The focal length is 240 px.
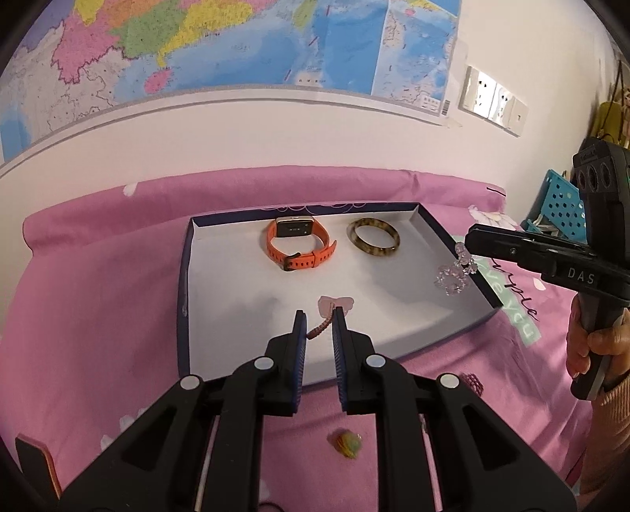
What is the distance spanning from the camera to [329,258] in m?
0.254

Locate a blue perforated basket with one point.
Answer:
[558, 205]

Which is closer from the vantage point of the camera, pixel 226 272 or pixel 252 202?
pixel 226 272

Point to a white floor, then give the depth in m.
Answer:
(221, 299), 0.199 m

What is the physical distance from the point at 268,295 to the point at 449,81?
0.410 m

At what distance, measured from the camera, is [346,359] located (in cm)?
8.1

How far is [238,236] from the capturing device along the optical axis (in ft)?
0.839

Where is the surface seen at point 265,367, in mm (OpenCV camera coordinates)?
(-18, 40, 77)

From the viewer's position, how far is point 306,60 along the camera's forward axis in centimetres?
22.3

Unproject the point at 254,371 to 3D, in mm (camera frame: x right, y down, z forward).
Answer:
(-21, 40, 74)

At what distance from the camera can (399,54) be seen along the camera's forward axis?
0.770ft

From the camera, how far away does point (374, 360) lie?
77 millimetres

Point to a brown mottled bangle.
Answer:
(373,237)

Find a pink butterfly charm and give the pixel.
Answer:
(335,305)

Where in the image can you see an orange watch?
[299,245]

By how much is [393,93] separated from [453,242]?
222mm

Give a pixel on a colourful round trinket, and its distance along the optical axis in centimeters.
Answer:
(347, 443), 12.2 centimeters

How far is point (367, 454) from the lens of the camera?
0.123m

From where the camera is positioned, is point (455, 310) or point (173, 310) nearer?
point (173, 310)

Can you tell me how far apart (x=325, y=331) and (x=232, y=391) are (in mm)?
136

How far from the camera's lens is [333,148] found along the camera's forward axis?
0.320m

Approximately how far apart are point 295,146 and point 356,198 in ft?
0.394

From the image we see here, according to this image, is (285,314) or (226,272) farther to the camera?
(226,272)
